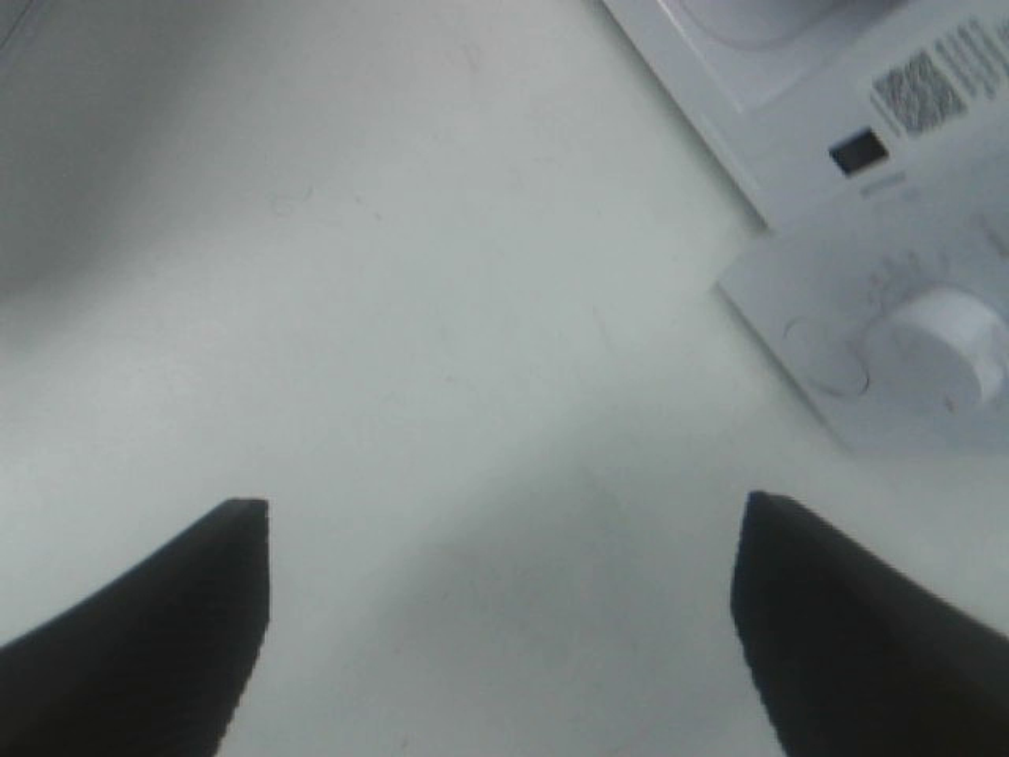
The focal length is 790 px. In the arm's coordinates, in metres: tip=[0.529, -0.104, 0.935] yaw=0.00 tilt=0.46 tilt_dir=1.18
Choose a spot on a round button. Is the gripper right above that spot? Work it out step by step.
Round button: at (937, 350)
Spot straight below the gripper: (401, 459)
Offset right in the image: about 0.147 m
Offset up in the image: about 0.038 m
Image right, in the arm's axes = (cos(yaw), sin(yaw)) = (cos(0.00), sin(0.00)) = (1.000, 0.000)
Image up, in the arm's axes = (-sin(yaw), cos(yaw)) = (0.000, 1.000)
Move = offset right * image right + offset up * image up = 0.147 * (1.000, 0.000) + 0.038 * (0.000, 1.000) = (0.147, 0.038) m
New position = tip + move = (0.529, -0.104) + (0.147, 0.038) = (0.676, -0.066) m
Distance to move = sqrt(0.147^2 + 0.038^2) = 0.152 m
Lined up (within 0.02 m)? 0.152 >= 0.02, so no
